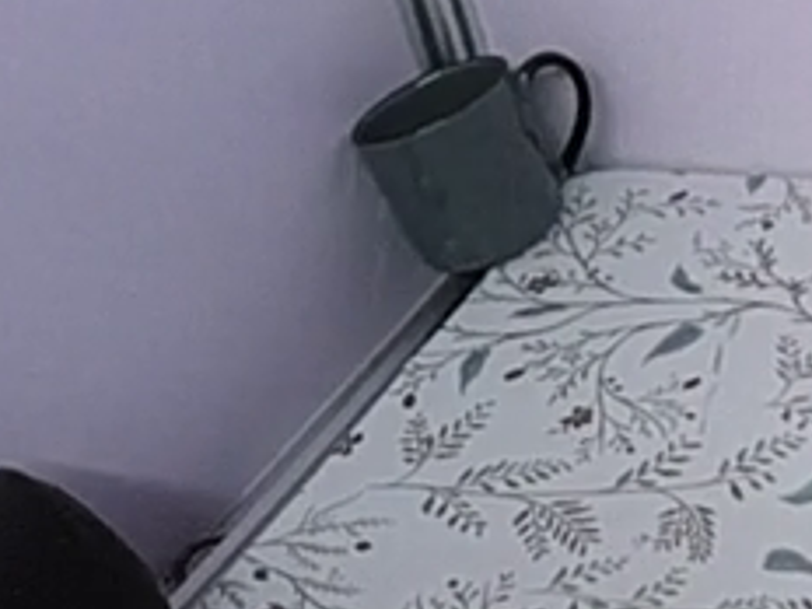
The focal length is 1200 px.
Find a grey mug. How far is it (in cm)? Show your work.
Pixel: (460, 155)
Opposite edges: (448, 67), (534, 239)
Size in pixels = √((534 - 448)² + (239 - 67)²) = 192 px
Physical size ≈ 10.6 cm
Depth = focal length × physical size / size in pixels = 1200 × 10.6 / 192 = 66.2 cm
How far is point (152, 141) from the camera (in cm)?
54.1
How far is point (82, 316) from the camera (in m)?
0.513
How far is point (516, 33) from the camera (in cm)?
67.5
